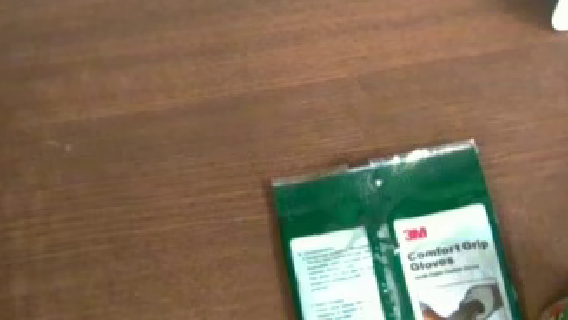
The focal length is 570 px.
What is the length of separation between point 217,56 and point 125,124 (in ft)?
0.298

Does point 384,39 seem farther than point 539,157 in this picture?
Yes

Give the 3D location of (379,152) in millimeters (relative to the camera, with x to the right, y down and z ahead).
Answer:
(68, -5, 415)

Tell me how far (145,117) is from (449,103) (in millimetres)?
230

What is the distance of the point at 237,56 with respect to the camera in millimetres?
452

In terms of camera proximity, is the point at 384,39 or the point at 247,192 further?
the point at 384,39

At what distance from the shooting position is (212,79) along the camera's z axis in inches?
17.55

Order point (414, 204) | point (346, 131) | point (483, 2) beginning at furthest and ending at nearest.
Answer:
point (483, 2), point (346, 131), point (414, 204)

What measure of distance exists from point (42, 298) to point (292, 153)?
0.678 ft

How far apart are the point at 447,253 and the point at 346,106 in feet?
0.429

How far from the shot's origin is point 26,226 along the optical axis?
0.406 metres

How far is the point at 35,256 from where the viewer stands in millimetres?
397

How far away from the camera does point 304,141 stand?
421 mm

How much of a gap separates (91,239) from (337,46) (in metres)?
0.239

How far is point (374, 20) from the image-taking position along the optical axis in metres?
0.459

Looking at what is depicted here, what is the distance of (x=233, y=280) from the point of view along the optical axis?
1.257ft

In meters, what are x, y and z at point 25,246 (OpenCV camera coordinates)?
(-0.191, 0.063, 0.400)

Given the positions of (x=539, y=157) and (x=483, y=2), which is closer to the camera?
(x=539, y=157)

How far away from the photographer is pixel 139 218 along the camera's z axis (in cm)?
40.4

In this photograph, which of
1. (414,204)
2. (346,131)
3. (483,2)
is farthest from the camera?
(483,2)

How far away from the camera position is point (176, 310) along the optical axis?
1.236ft

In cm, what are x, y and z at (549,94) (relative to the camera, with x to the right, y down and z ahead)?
(19.3, -4.7, 42.5)

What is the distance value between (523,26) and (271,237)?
0.253 m
